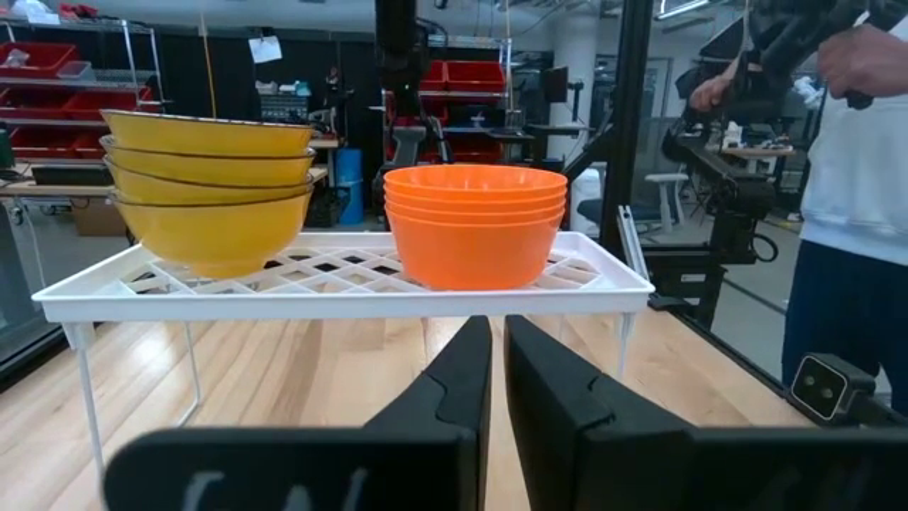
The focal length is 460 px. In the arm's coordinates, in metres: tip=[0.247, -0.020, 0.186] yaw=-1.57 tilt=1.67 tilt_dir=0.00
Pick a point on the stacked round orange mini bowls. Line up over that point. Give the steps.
Stacked round orange mini bowls: pixel (475, 220)
Spot straight below the gripper: below the picture
Offset right in the picture ≈ -0.001 m
Offset up in the picture ≈ 0.146 m
Picture right, in the arm's axes = (cos(yaw), sin(yaw)) = (cos(-1.57), sin(-1.57)) = (0.001, -1.000)
Picture up, in the arm's axes = (-sin(yaw), cos(yaw)) = (1.000, 0.001)
Move = offset right * picture right + offset up * picture up = -0.001 * (0.001, -1.000) + 0.146 * (1.000, 0.001) = (0.146, 0.001) m
Target = tip + move = (0.247, -0.020) + (0.146, 0.001) = (0.393, -0.019) m
Length of the move = sqrt(0.146^2 + 0.001^2) = 0.146 m
Lined up to begin with (within 0.02 m)? 0.146 >= 0.02, so no
